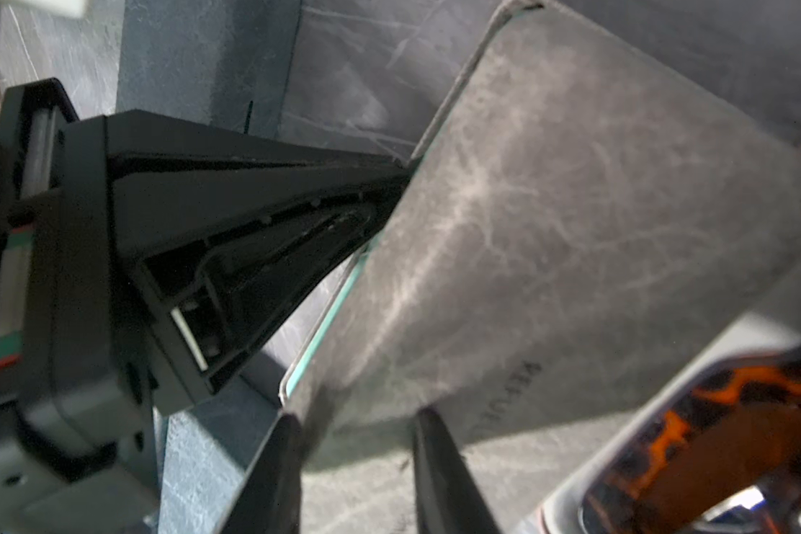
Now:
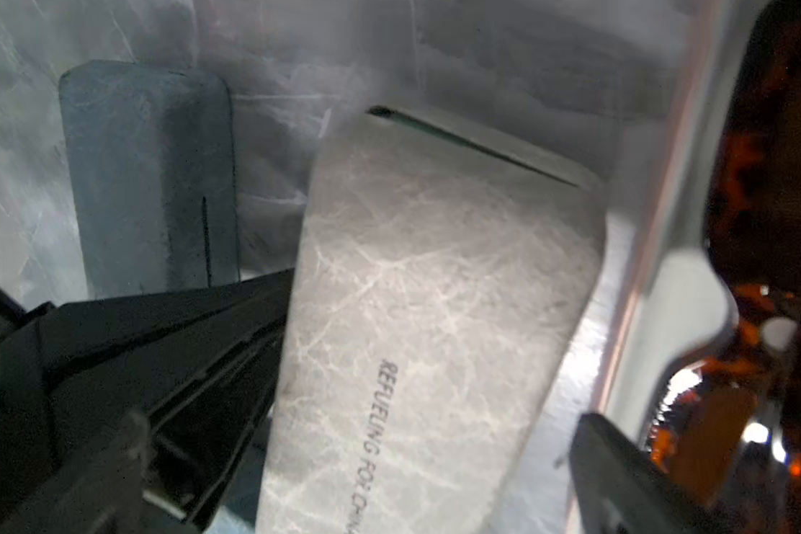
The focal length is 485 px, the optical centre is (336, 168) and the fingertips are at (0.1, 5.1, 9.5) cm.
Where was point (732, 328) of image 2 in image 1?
out of view
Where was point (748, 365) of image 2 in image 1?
out of view
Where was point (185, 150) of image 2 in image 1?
[246, 45]
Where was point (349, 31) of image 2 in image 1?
out of view
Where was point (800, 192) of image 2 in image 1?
out of view
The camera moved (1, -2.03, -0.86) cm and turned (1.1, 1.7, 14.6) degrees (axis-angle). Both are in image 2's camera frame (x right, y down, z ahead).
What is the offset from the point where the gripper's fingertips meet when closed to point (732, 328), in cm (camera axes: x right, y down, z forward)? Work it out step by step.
In image 1: out of view, so can't triangulate
Depth ≈ 11.4 cm
Right of the camera ≈ 9.3 cm
Down from the camera ≈ 3.5 cm
From the fingertips = (right, down, depth) - fingertips = (9.3, 3.5, 11.4) - (0.1, 5.1, 9.5) = (9.2, -1.6, 1.9) cm
Is that point where the fingertips would close? no
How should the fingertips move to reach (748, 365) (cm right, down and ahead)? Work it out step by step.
In image 1: out of view, so can't triangulate
Depth ≈ 11.2 cm
Right of the camera ≈ 9.5 cm
Down from the camera ≈ 4.3 cm
From the fingertips = (right, down, depth) - fingertips = (9.5, 4.3, 11.2) - (0.1, 5.1, 9.5) = (9.4, -0.8, 1.7) cm
Is that point where the fingertips would close? no
